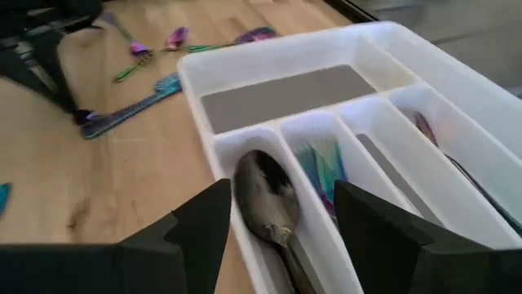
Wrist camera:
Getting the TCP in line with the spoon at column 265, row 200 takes 0.6 centimetres left and 5.1 centimetres down.
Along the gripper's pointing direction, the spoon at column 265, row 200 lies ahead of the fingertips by 7.5 centimetres.
